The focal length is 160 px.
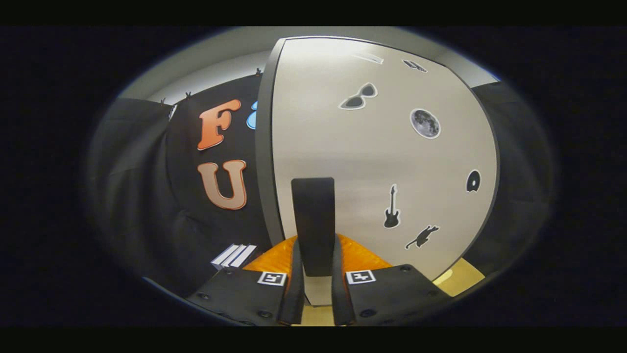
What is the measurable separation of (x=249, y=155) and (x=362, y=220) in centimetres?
66.5

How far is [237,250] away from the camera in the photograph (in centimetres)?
45.2

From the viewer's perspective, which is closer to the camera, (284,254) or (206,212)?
(284,254)

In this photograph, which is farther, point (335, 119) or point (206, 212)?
point (206, 212)

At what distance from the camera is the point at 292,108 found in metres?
0.150

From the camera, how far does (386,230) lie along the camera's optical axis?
170 mm

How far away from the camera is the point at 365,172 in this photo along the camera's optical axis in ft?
0.517

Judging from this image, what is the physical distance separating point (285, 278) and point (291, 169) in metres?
0.116

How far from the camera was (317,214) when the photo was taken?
0.114 metres

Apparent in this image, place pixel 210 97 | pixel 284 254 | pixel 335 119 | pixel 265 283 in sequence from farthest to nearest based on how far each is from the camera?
pixel 210 97 > pixel 335 119 > pixel 284 254 > pixel 265 283

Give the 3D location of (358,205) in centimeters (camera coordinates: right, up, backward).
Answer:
(4.3, -2.7, -16.4)

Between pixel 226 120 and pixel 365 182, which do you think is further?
pixel 226 120

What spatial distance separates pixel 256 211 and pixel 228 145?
0.400m

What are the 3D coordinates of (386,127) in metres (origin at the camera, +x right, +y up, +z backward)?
(0.073, 0.066, -0.149)

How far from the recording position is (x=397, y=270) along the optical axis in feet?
0.219

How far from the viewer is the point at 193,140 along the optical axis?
2.213 ft

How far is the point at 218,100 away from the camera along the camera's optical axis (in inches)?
25.29

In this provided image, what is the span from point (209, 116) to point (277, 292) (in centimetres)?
94.6

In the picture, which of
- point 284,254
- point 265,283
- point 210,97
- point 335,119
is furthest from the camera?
point 210,97

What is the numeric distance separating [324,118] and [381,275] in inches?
6.15

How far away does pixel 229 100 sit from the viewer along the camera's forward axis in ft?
2.115

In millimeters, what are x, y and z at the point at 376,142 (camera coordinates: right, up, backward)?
(61, 47, -152)

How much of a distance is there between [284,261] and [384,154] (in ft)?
0.472
